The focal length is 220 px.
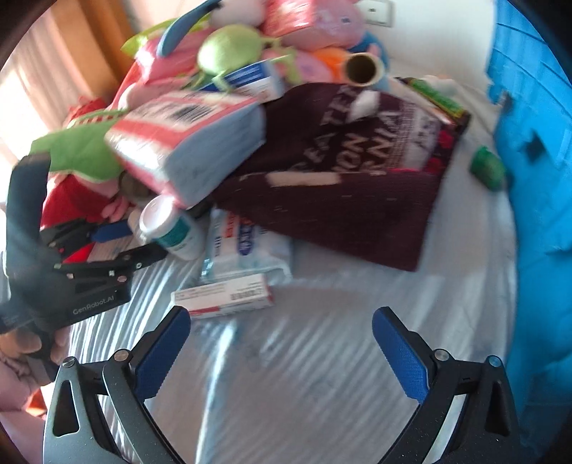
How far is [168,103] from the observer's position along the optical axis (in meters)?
0.137

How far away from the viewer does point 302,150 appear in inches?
6.96

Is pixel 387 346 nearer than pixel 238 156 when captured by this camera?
Yes

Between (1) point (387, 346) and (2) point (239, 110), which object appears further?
(2) point (239, 110)

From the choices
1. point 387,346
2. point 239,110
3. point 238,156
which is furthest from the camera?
point 238,156

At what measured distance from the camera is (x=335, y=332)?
15.0 centimetres

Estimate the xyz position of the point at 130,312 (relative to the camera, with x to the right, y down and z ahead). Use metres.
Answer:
(-0.152, 0.069, 0.175)

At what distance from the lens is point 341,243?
0.150m

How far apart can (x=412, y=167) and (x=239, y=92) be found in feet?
0.552

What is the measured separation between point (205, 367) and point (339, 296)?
0.120 m

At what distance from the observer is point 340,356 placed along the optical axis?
0.141m

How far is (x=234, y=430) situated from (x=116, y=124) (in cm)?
27.7

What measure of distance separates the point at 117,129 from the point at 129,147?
47 millimetres

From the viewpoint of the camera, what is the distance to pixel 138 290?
0.185m

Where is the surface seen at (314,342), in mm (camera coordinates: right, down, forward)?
(24, 72, 148)

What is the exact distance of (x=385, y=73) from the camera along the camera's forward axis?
166 millimetres

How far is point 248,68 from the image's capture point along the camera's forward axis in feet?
0.492
